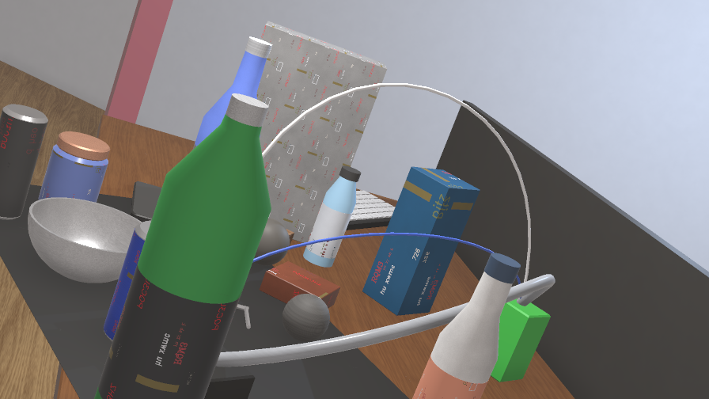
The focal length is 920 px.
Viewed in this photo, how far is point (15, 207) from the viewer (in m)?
1.120

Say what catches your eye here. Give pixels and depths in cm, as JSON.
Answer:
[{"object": "bowl", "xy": [83, 230], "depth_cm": 111.0}, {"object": "box", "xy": [321, 131], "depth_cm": 139.6}, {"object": "bottle", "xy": [333, 218], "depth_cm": 135.3}]

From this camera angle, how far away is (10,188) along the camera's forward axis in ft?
3.627

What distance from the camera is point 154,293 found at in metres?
0.719

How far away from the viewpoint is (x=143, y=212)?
4.245ft

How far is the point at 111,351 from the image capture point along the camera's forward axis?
0.756 meters

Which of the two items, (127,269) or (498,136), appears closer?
(127,269)

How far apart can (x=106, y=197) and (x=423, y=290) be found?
1.555 ft

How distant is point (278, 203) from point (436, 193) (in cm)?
28.6

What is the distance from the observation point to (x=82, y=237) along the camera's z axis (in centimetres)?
110.8

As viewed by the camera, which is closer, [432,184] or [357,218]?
[432,184]

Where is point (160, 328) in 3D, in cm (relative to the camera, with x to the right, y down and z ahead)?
(-15.2, 10.1, 72.2)

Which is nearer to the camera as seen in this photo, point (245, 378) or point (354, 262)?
point (245, 378)

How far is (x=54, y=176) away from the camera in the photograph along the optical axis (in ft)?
3.873

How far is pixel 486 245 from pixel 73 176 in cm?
75.1

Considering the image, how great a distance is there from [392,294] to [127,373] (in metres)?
0.609

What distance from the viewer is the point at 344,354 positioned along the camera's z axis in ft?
3.636

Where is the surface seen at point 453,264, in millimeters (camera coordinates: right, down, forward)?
(176, 116, 1631)
